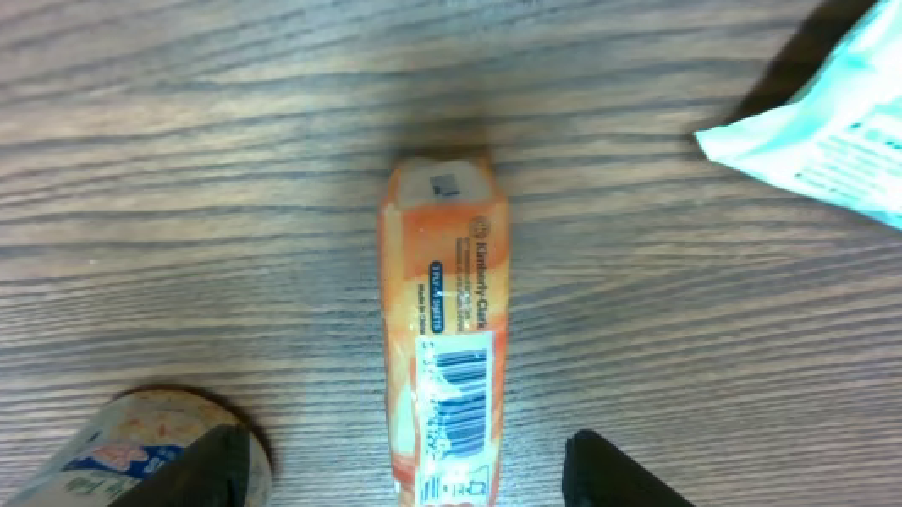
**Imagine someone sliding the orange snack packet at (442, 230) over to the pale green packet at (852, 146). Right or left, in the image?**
right

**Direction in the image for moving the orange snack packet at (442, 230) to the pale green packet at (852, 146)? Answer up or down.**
up

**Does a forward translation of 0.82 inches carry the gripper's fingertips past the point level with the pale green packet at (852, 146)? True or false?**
false

